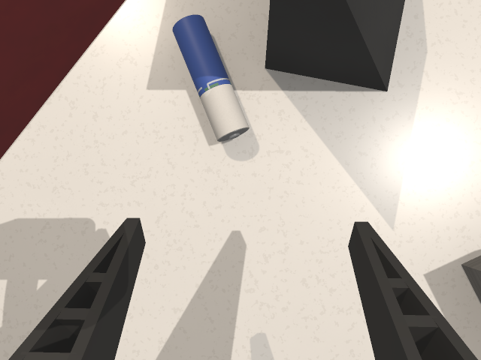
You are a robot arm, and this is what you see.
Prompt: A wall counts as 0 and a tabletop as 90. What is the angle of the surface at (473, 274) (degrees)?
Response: 0 degrees.

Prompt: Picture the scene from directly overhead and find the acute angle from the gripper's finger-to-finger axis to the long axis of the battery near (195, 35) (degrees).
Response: 67 degrees.

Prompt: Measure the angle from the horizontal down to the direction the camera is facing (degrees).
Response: 86 degrees.

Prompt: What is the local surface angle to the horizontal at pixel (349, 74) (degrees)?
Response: 90 degrees.

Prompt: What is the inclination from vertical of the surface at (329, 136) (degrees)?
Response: 90 degrees.

